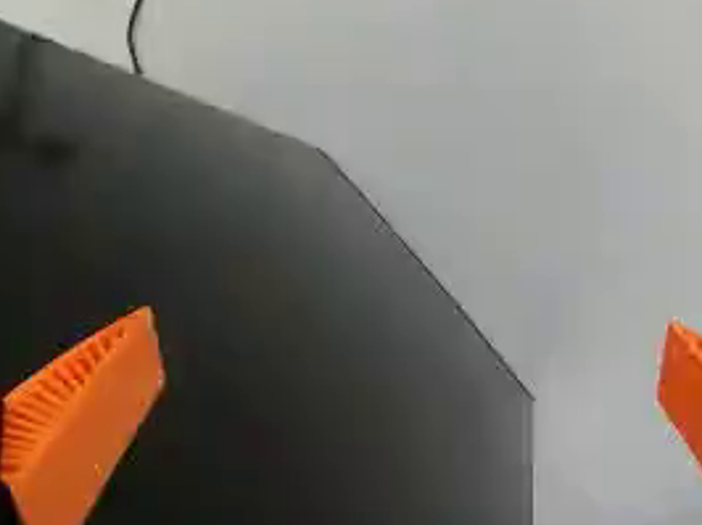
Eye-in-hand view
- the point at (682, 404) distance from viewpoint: 16.6 cm
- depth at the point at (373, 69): 92.9 cm
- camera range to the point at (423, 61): 90.7 cm
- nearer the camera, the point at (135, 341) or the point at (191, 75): The point at (135, 341)
